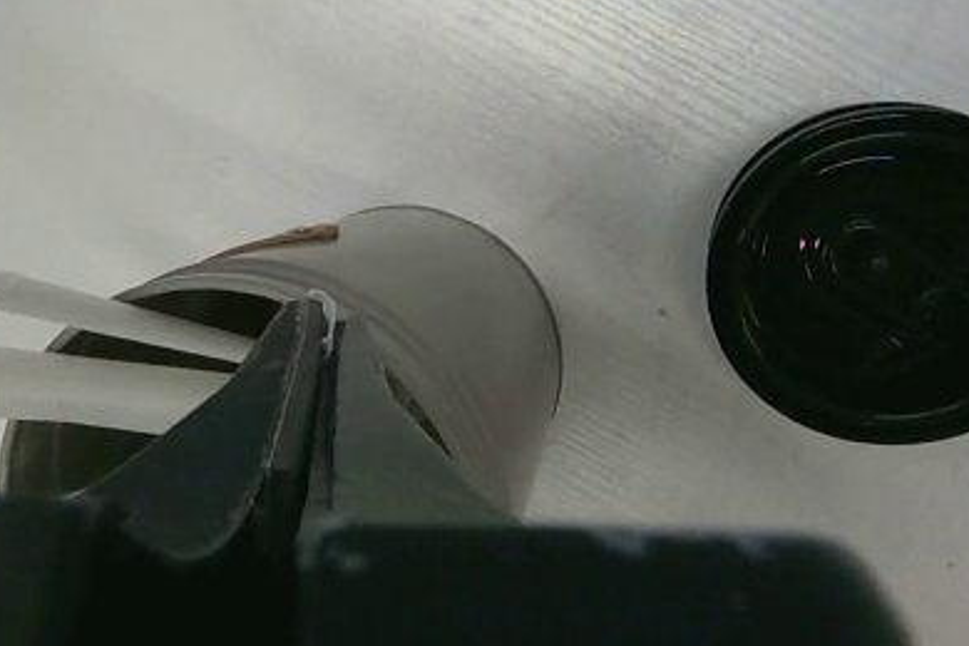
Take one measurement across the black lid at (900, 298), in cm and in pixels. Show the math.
Actual size ~ 9.0 cm
Endpoints: (900, 105), (900, 441)
Size in the image = 441 - 105 = 336 px
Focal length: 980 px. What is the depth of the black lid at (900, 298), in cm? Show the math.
Depth = focal length * actual size / size in the image = 980 * 9.0 / 336 = 26.2 cm
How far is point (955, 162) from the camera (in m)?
0.242
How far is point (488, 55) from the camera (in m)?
0.321
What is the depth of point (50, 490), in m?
0.214
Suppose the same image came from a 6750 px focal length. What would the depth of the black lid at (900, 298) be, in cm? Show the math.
Depth = focal length * actual size / size in the image = 6750 * 9.0 / 336 = 180.8 cm
